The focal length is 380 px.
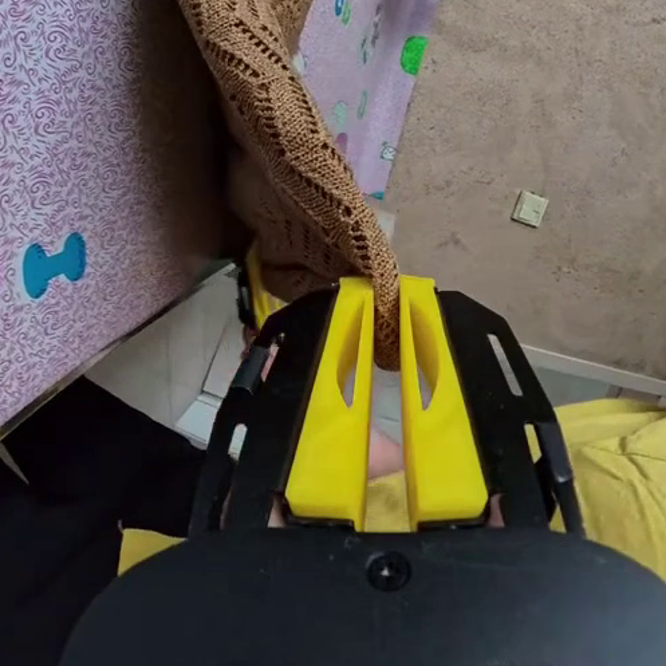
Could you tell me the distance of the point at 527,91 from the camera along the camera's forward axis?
98.1cm

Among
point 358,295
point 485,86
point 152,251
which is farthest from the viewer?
point 485,86

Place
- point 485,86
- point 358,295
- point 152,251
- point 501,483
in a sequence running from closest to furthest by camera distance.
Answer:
1. point 501,483
2. point 358,295
3. point 152,251
4. point 485,86

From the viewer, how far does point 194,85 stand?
0.870 feet

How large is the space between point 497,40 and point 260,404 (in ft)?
4.581

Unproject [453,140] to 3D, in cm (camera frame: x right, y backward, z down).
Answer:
(40.0, -112.9, -66.1)

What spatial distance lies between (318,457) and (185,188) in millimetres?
325

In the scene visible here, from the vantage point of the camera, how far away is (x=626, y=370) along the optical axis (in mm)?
1351

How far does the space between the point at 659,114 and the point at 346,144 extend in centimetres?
117.4

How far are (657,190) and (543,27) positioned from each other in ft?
2.464

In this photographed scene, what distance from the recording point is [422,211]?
4.198 ft

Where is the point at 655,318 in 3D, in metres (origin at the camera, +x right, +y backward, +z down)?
(1.357, -1.209, -0.021)

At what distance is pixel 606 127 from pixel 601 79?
0.588ft

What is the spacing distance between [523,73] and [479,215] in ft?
1.768

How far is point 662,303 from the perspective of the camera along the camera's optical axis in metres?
1.170

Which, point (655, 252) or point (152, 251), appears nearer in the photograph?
point (152, 251)

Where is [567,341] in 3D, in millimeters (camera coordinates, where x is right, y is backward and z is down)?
(974, -1376, 56)

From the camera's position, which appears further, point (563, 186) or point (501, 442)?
point (563, 186)

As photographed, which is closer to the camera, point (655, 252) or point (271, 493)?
point (271, 493)

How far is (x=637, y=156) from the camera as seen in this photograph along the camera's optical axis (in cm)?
95.9

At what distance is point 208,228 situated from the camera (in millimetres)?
389

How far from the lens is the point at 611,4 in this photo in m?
0.724

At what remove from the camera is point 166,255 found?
1.130 ft
